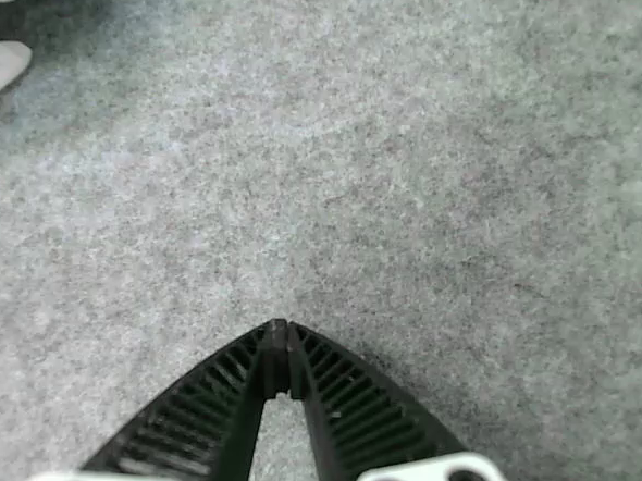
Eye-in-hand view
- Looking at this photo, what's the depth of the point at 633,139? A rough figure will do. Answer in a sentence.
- The point at 633,139 has a depth from the camera of 13 centimeters.
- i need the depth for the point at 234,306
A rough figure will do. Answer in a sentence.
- From the viewpoint of this photo, the point at 234,306 is 14 centimeters away.
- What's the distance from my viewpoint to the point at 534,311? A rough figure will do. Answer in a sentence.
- The picture puts the point at 534,311 at a depth of 13 centimeters.
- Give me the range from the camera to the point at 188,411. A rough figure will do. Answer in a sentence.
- The point at 188,411 has a depth from the camera of 9 centimeters.
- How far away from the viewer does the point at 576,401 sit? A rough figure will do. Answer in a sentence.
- Seen from the camera, the point at 576,401 lies at a depth of 12 centimeters.
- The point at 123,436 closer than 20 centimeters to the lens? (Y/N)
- Y
